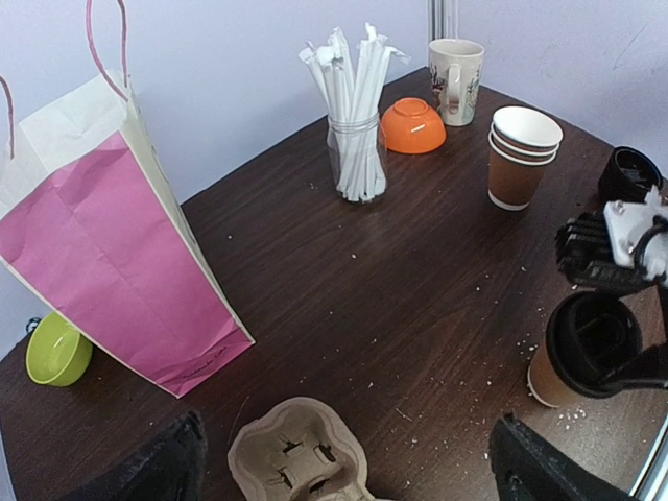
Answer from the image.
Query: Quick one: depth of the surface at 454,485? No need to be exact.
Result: 26cm
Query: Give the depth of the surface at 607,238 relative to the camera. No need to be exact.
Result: 14cm
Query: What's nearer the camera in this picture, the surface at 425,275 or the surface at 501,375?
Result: the surface at 501,375
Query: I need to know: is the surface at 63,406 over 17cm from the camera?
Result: yes
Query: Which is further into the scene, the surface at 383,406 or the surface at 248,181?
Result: the surface at 248,181
